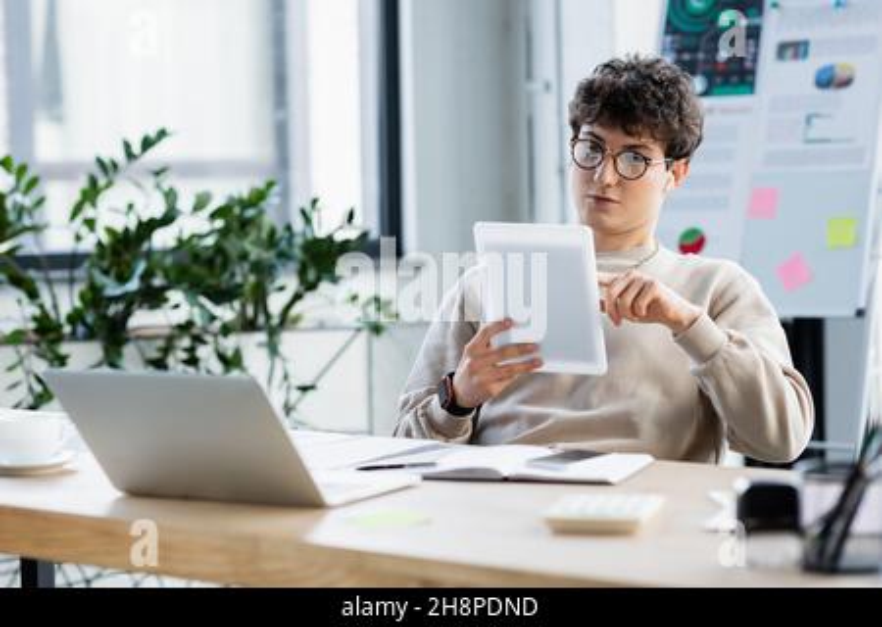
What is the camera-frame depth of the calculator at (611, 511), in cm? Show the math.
Opposite edges: (545, 514), (657, 514)
True span parallel to the image plane ≈ 11.5 cm
Span in the image = 657 - 545 = 112 px
Focal length ≈ 2050 px
Distance from the camera = focal length * true span / span in the image = 2050 * 11.5 / 112 = 210.5 cm
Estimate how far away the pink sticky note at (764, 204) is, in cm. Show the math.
Opposite edges: (762, 187), (762, 218)
True span parallel to the image plane ≈ 6.6 cm
Span in the image = 218 - 187 = 31 px
Distance from the camera = focal length * true span / span in the image = 2050 * 6.6 / 31 = 436.5 cm
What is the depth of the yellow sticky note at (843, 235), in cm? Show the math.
Opposite edges: (841, 216), (841, 249)
True span parallel to the image plane ≈ 6.6 cm
Span in the image = 249 - 216 = 33 px
Distance from the camera = focal length * true span / span in the image = 2050 * 6.6 / 33 = 410.0 cm
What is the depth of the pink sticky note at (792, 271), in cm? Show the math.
Opposite edges: (787, 258), (801, 286)
True span parallel to the image plane ≈ 6.7 cm
Span in the image = sqrt((801 - 787)^2 + (286 - 258)^2) = 31 px
Distance from the camera = focal length * true span / span in the image = 2050 * 6.7 / 31 = 443.1 cm
